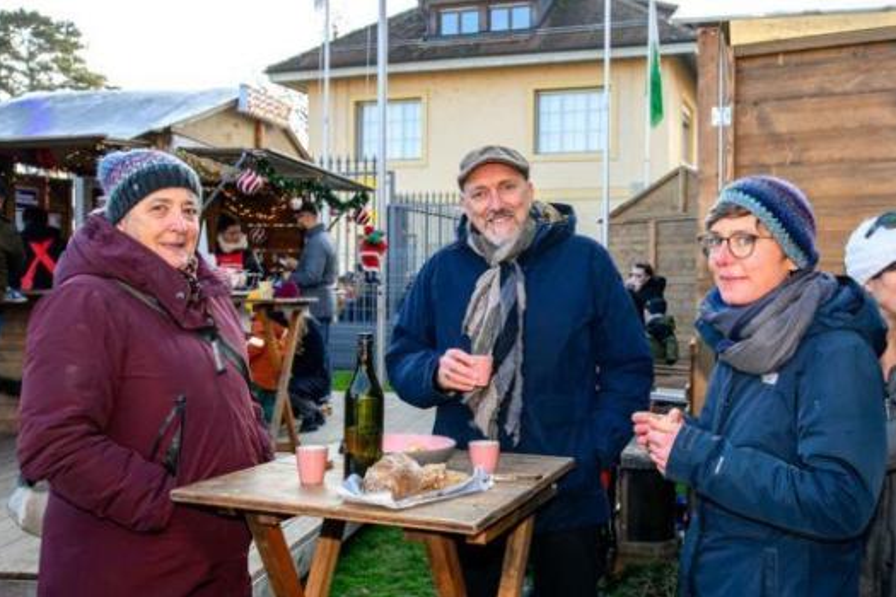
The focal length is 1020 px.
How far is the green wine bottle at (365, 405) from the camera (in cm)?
251.4
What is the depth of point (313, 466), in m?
2.31
